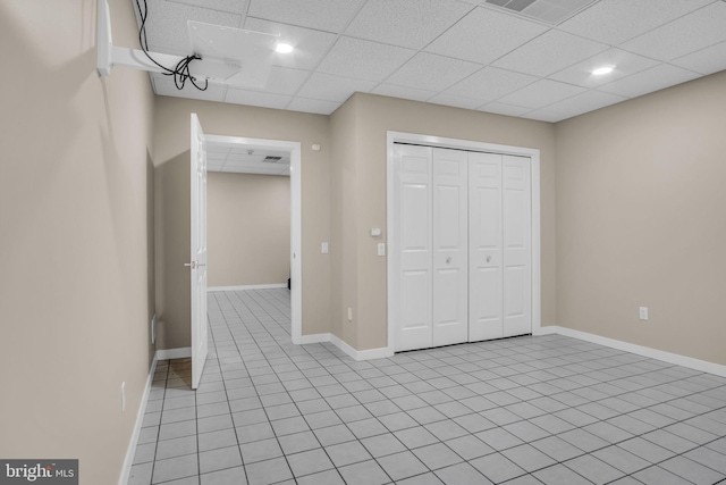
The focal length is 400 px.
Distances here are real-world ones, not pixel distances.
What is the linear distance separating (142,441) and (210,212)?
704cm

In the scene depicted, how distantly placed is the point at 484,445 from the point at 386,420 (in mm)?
665

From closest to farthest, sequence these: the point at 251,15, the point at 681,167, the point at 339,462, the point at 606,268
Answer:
the point at 339,462, the point at 251,15, the point at 681,167, the point at 606,268

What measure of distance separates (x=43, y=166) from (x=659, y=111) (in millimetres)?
4952

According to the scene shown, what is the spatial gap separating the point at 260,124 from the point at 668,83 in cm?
413

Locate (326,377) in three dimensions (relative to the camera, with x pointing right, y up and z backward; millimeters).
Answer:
(-331, -1213, -3586)

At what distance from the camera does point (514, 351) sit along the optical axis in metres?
4.38

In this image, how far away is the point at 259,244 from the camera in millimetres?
9320

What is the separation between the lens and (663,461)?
224 centimetres

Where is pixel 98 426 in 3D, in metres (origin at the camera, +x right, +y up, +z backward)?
(-1.03, -0.72, -1.56)

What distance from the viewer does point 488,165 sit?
15.8ft

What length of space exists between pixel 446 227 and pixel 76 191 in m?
3.75

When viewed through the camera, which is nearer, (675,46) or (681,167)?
(675,46)

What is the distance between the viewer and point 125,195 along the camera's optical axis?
2.31m

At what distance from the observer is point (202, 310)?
378cm

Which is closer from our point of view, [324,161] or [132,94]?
[132,94]

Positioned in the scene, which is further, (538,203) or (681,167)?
(538,203)

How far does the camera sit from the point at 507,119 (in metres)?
4.89

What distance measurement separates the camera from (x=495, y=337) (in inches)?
192

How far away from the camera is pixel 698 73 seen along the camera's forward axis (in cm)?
356

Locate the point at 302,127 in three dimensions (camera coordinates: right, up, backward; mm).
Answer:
(-714, 1348, -4695)

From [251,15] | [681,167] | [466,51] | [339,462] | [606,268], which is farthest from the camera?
[606,268]

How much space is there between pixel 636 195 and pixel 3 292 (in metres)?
5.03
